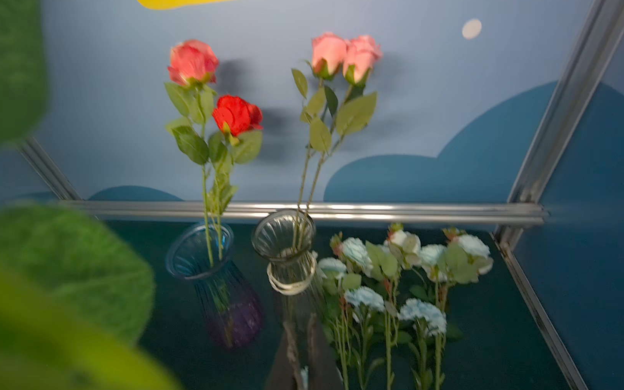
From this vantage point, how far off is the spot at pixel (108, 109)? Reply in plain English.
Answer: The camera is 58.5 cm from the spot at pixel (108, 109).
Check whether the spot at pixel (201, 329) lies at a greater depth than the spot at pixel (237, 125). Yes or no?
Answer: yes
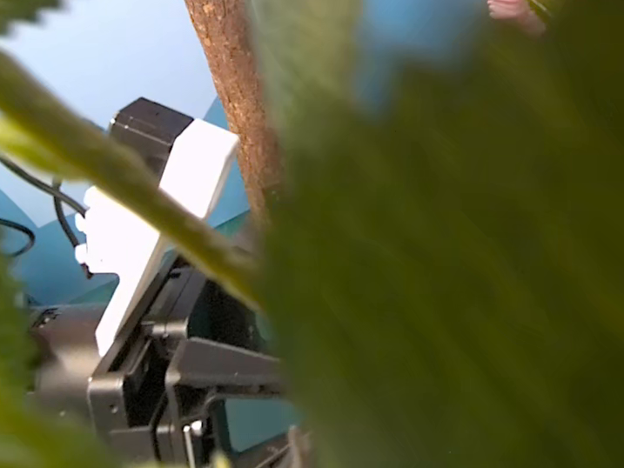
From this vantage point, how far off is the spot at pixel (240, 366)? Reply in plain English.
Answer: The camera is 23.7 cm from the spot at pixel (240, 366).
Check whether the spot at pixel (89, 354) lies at a greater depth than the spot at pixel (302, 458). Yes or no?
Answer: yes
